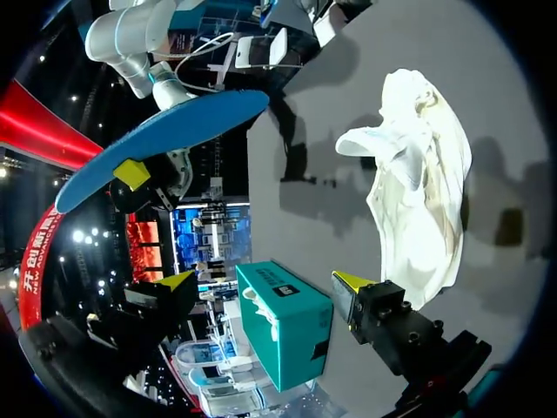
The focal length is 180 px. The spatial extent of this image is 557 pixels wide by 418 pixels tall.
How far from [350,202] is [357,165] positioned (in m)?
0.071

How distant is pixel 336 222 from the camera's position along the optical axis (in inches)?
14.29

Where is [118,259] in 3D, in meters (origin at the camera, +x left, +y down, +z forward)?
(5.154, 1.722, 4.386)

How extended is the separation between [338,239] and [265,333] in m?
0.527

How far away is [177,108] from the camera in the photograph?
0.111m

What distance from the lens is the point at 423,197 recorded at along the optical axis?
0.104 meters

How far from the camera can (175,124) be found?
0.125 metres

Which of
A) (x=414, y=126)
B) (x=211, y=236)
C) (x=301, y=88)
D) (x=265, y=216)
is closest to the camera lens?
(x=414, y=126)

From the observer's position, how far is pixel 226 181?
237.6 cm

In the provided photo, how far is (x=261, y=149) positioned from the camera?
74.5cm

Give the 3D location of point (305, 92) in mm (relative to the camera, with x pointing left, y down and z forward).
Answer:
(-88, -308, 415)

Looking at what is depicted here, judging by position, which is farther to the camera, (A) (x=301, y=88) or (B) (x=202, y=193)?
(B) (x=202, y=193)

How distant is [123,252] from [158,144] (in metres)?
6.688

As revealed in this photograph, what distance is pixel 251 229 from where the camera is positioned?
92.4 centimetres

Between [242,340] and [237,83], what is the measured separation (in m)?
5.571

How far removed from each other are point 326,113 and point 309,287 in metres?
0.425

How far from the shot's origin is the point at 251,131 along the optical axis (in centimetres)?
86.5

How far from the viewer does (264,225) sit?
754 mm

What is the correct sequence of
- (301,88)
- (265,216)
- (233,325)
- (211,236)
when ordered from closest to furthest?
(301,88)
(265,216)
(233,325)
(211,236)

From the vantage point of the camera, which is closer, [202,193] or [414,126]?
[414,126]

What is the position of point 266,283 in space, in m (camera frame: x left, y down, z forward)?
(0.016, 0.208, 0.484)

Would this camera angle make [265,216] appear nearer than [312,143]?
No

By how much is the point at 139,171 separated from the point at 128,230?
21.084 ft
